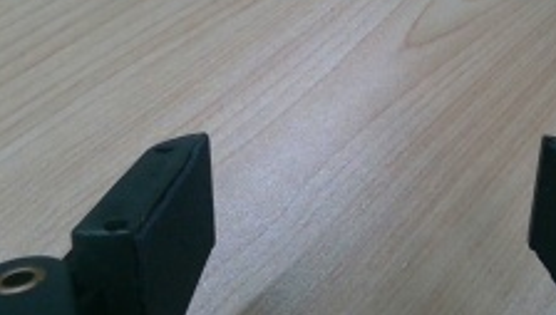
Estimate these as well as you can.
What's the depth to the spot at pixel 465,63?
Depth: 0.157 meters.
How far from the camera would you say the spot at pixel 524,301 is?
I'd say 0.117 meters.
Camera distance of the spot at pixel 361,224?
The camera is 0.130 meters from the spot at pixel 361,224.
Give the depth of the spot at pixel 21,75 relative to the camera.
Depth: 0.160 meters.
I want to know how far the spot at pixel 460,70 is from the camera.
0.156 meters.
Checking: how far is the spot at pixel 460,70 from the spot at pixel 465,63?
~0.004 meters
